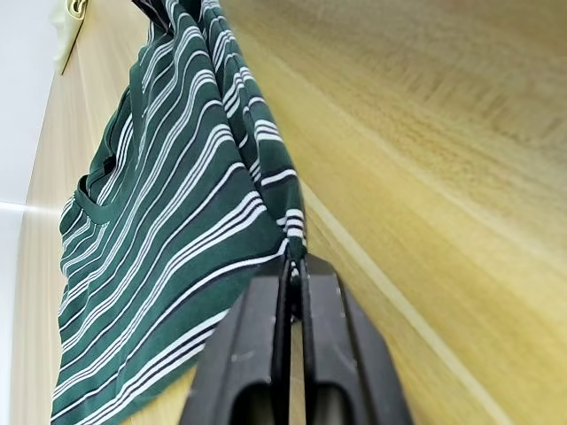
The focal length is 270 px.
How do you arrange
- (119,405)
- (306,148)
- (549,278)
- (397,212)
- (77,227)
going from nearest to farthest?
(549,278) < (397,212) < (306,148) < (119,405) < (77,227)

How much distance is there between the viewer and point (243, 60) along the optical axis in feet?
0.48

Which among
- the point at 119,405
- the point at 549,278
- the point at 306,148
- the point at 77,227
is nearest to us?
the point at 549,278

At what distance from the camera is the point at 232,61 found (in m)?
0.15

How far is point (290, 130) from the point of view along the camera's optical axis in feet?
0.39

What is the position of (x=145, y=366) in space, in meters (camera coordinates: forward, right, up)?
(0.136, -0.072, -0.069)

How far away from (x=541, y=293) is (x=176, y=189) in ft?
0.53

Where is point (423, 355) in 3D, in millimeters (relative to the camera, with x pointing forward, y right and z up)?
(76, 38, -35)

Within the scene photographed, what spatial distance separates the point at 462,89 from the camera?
0.08 metres

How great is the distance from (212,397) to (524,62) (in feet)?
0.35

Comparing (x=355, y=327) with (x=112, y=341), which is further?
(x=112, y=341)

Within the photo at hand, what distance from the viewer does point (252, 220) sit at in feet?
0.35

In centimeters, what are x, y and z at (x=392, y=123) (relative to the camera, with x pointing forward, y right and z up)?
(9.0, 3.5, 3.6)

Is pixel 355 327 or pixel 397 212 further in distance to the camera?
pixel 397 212

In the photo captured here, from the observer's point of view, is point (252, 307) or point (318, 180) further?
point (318, 180)

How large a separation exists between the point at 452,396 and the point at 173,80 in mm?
222

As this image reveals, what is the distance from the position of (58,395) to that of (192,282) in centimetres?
22.9

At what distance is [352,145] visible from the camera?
99 millimetres

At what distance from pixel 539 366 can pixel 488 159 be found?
0.168 ft

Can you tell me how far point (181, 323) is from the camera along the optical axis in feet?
0.40

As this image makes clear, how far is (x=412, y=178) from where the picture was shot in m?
0.08

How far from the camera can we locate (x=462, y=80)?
0.08 meters

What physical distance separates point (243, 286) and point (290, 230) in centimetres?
2.9
